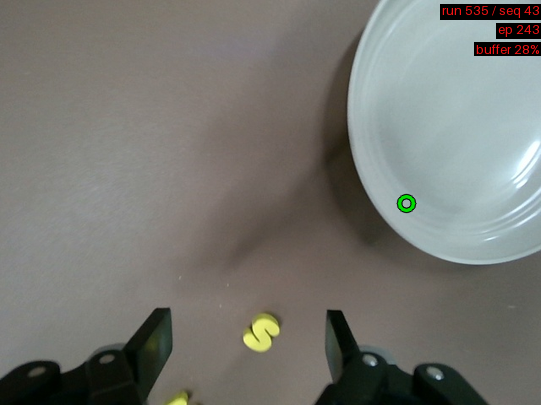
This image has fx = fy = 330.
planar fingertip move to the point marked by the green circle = 100mm to the right, 53mm up
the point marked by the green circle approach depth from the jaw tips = 57mm
